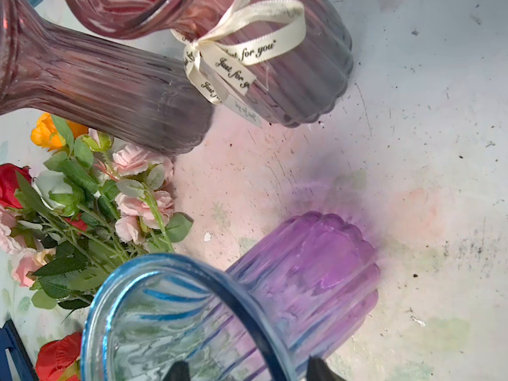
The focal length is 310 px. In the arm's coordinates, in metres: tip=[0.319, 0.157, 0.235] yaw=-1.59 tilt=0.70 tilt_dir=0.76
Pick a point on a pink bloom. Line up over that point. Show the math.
Pink bloom: at (133, 206)
Where the gripper would land: (362, 260)
Gap right in the image ≈ -0.243 m
Gap up in the image ≈ 0.048 m
Image right, in the arm's axes = (cos(yaw), sin(yaw)) = (cos(-1.59), sin(-1.59)) = (-0.019, -1.000)
Image up, in the arm's axes = (-sin(yaw), cos(yaw)) = (1.000, -0.019)
Move = gap right · image right + gap up · image up = -0.243 · (-0.019, -1.000) + 0.048 · (1.000, -0.019) = (0.053, 0.242) m
New position = tip + move = (0.319, 0.157) + (0.053, 0.242) = (0.372, 0.399) m
Distance to move = √(0.053² + 0.242²) = 0.248 m
Lined up already (within 0.02 m)? 0.248 ≥ 0.02, so no
